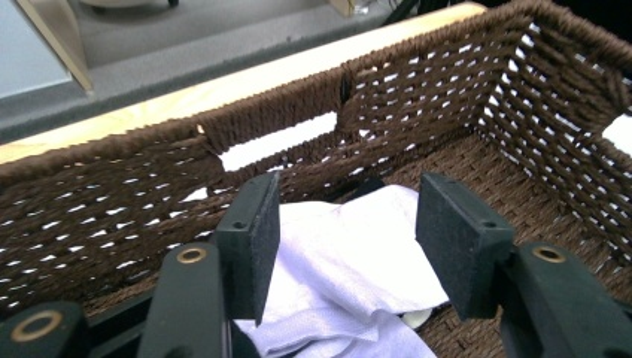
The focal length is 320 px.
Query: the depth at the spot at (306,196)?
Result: 245 mm.
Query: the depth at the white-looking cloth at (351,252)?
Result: 195 mm.
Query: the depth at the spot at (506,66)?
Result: 245 mm.
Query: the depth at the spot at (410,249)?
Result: 199 mm.
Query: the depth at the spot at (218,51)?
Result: 1445 mm.
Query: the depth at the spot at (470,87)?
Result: 248 mm.
